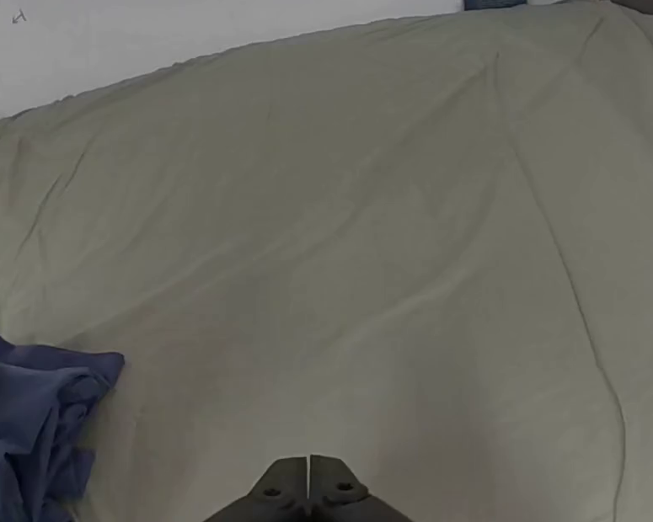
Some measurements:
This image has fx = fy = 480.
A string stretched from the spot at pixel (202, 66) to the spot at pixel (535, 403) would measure 98.0cm.
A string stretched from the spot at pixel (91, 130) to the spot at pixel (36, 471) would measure 71.7cm.
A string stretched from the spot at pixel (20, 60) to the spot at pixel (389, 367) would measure 141.8cm.
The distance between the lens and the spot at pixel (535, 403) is 27.8cm.
